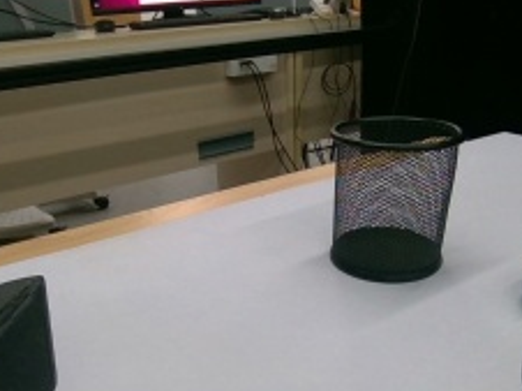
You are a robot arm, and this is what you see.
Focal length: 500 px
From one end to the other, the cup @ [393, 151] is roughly 12.6 centimeters.
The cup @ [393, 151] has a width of 7.5 centimeters.
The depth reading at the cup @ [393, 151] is 31.1 centimeters.
